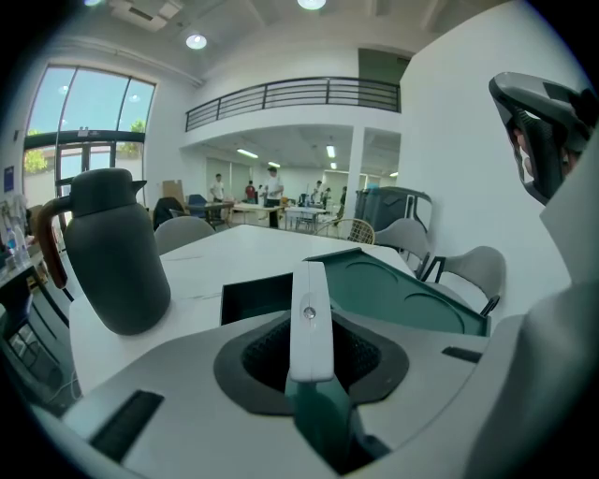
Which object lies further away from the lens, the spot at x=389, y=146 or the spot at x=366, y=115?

the spot at x=389, y=146

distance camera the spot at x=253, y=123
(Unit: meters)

about 2.71 meters

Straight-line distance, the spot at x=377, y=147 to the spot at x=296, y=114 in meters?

about 2.35 meters

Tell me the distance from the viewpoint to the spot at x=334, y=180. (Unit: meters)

about 5.38 meters

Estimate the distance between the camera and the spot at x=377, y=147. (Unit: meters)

about 3.26 meters

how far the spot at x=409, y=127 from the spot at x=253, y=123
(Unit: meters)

about 3.33 meters

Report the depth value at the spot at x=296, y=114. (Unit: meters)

about 2.47 meters

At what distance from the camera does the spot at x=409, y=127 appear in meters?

about 1.79 meters

